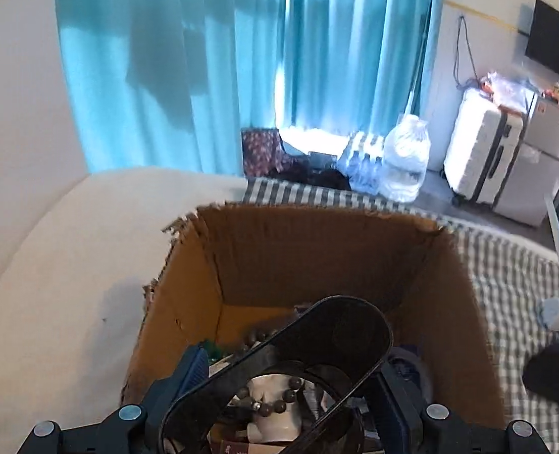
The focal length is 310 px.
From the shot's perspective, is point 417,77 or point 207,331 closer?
point 207,331

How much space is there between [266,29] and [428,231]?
1675 mm

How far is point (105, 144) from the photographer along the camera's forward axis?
66.6cm

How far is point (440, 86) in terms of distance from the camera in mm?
1571

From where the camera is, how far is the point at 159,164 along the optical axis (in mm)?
855

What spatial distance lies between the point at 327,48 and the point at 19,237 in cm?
187.6

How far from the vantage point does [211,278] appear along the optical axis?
11.34 inches

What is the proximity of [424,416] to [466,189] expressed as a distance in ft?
5.894

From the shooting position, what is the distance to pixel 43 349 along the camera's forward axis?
0.278 metres

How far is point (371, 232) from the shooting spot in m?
0.251

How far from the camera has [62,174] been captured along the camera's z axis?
472mm

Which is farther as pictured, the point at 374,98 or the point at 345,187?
the point at 374,98

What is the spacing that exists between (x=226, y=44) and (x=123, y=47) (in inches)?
21.21

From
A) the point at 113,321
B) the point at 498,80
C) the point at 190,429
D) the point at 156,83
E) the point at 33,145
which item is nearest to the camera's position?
the point at 190,429

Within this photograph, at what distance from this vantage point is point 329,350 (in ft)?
0.331

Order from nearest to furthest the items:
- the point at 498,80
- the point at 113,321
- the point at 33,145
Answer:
the point at 113,321 → the point at 33,145 → the point at 498,80

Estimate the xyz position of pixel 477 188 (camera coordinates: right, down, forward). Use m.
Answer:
(1.111, -0.255, 1.492)

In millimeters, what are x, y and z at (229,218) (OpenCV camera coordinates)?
(-41, -7, 251)

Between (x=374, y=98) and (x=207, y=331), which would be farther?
(x=374, y=98)

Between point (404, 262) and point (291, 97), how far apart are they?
188.5 cm

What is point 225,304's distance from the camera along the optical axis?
1.102ft

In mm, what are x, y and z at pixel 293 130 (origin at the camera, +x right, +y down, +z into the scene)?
(94, -664, 2060)

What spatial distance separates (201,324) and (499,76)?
6.115 feet
